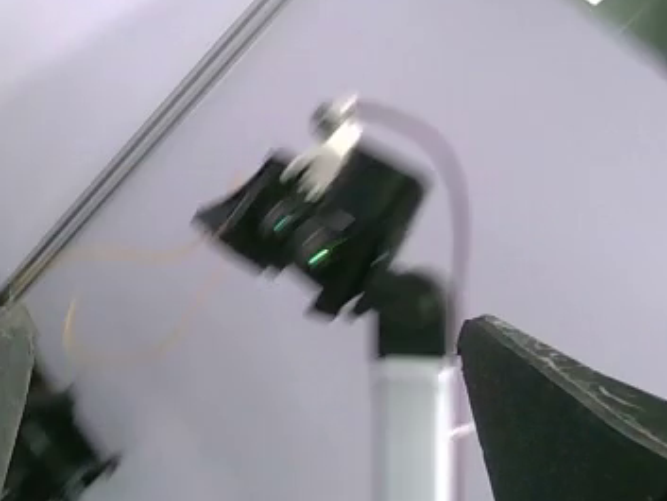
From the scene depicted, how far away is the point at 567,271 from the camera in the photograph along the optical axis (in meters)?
0.88

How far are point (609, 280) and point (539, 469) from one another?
2.625 ft

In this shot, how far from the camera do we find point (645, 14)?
8.827 ft

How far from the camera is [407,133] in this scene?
3.177 ft

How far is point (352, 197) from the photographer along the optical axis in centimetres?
57.1

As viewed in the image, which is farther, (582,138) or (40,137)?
(40,137)

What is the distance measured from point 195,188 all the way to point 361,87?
28.8cm

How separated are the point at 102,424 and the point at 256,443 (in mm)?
256

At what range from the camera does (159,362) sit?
1072 millimetres

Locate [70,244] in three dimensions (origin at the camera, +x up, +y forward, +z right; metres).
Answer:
(0.009, 1.151, -0.423)

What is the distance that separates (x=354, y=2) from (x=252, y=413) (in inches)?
23.06

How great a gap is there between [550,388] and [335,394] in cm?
88.3

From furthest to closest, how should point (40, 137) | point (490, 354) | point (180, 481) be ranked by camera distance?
point (180, 481)
point (40, 137)
point (490, 354)

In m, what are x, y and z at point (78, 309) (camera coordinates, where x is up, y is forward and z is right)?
(-0.093, 1.132, -0.403)

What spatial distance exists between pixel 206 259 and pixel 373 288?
56.0cm

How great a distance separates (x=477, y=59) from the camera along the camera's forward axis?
37.64 inches

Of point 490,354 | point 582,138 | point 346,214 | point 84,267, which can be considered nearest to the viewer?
point 490,354

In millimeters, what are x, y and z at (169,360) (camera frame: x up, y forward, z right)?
(-161, 1068, -242)

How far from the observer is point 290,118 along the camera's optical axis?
1048mm

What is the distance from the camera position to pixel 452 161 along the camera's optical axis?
37.15 inches

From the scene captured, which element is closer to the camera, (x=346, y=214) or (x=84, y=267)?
(x=346, y=214)

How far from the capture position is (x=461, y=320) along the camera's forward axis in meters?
0.91

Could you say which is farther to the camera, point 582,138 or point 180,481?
point 180,481
